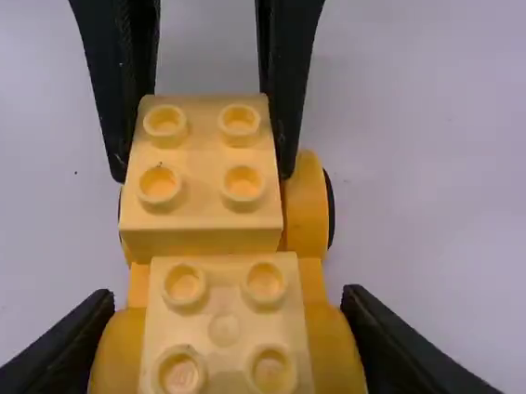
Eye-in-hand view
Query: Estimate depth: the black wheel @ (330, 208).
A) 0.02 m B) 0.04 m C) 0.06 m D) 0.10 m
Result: D
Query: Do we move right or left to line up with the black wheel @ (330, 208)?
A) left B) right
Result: B
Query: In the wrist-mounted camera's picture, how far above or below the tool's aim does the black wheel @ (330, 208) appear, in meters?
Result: up by 0.02 m
